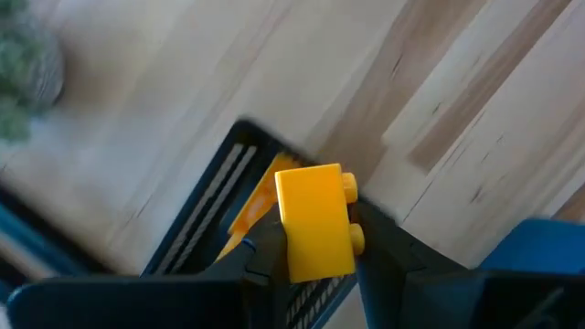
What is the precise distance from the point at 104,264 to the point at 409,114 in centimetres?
28.1

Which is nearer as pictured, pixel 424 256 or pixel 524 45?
pixel 424 256

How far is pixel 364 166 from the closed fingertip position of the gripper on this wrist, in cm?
12.3

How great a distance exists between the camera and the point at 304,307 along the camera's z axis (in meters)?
0.202

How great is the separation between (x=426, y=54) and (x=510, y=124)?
0.078m

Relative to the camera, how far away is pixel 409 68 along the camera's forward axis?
0.697ft

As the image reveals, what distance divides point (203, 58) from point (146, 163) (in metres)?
0.097

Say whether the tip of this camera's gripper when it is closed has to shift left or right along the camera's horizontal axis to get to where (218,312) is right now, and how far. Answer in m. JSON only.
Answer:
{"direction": "left", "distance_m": 0.019}

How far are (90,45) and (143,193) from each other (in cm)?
12.6

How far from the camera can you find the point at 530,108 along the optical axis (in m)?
0.206

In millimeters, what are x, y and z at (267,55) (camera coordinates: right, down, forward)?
(-20, -84, 222)

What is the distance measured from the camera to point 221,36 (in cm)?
22.4

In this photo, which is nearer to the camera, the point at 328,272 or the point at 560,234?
the point at 328,272

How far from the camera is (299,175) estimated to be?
0.085m

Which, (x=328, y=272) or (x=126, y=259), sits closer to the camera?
(x=328, y=272)

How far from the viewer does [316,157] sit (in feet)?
0.743

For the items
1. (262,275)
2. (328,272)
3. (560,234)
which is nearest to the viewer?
(262,275)

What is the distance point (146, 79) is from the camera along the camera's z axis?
0.234m

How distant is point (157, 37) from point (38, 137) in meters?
0.136

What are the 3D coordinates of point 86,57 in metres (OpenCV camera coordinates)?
(-0.168, -0.089, 0.237)

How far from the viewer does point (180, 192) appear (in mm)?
241

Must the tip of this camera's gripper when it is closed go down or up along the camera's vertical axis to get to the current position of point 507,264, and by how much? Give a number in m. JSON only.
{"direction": "down", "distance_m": 0.045}

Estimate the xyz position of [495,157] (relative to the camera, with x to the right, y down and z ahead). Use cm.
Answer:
(14.6, -0.7, 21.2)

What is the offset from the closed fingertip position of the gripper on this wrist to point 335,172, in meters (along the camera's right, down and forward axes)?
(0.002, -0.018, -0.024)

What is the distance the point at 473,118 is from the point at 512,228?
86 millimetres

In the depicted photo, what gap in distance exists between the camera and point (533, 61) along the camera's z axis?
20.3 cm

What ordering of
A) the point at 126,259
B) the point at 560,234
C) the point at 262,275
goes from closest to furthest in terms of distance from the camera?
the point at 262,275, the point at 560,234, the point at 126,259
